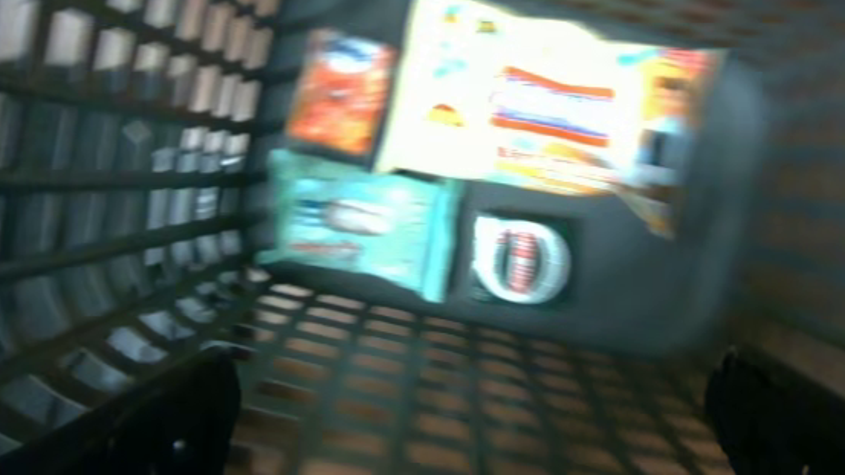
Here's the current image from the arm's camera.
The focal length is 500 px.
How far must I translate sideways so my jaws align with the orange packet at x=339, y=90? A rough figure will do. The lateral shift required before the jaws line up with the orange packet at x=339, y=90 is 9 centimeters left.
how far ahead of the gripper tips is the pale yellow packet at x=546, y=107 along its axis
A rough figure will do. The axial distance from the jaws to the pale yellow packet at x=546, y=107 is 26 centimeters.
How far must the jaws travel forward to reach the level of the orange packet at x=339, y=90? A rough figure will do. The axial distance from the jaws to the orange packet at x=339, y=90 is 25 centimeters.
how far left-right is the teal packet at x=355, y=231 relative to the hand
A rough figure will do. Lining my fingers up with the teal packet at x=355, y=231 takes a sideways move of 8 centimeters left.
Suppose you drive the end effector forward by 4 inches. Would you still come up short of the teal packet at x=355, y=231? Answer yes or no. yes
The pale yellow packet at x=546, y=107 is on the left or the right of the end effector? Horizontally, the pale yellow packet at x=546, y=107 is offset from the gripper to the right.
